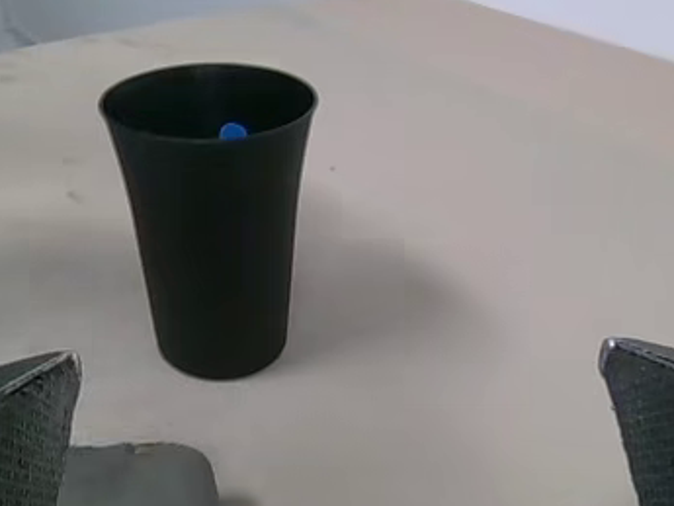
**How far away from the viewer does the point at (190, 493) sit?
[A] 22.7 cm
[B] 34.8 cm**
A

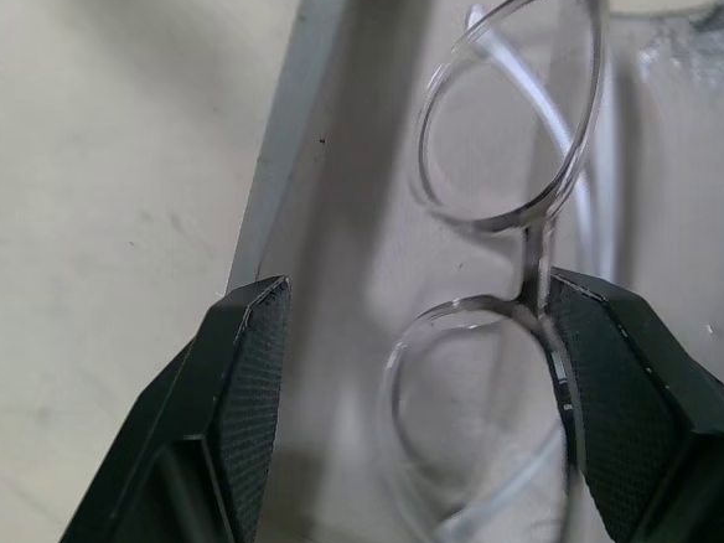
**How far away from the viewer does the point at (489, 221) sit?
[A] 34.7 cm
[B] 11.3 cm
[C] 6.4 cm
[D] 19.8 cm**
B

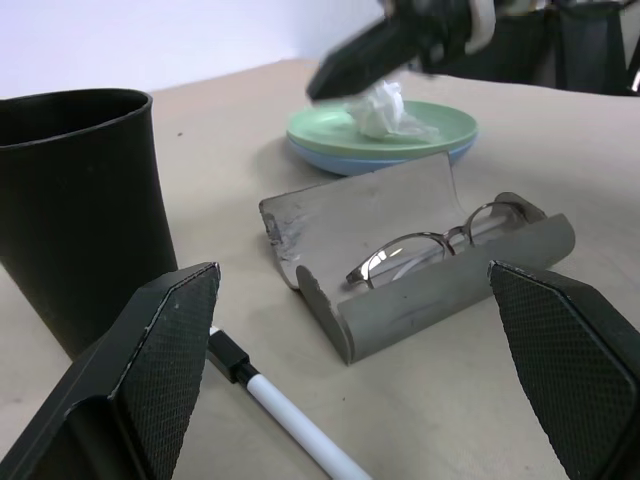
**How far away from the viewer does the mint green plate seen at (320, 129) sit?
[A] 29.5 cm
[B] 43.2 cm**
B

